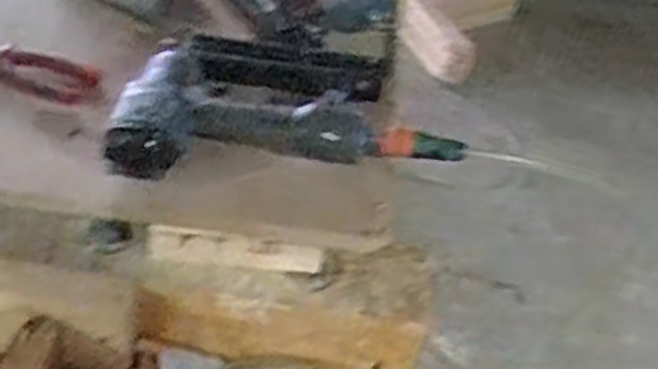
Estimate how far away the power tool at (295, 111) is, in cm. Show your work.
Edge pixels: (108, 165), (465, 144)
Physical size across the view ≈ 33.9 cm
Size in the image = √((465 - 108)² + (165 - 144)²) = 358 px
Focal length ≈ 820 px
Depth = focal length · physical size / size in the image = 820 · 33.9 / 358 = 77.6 cm
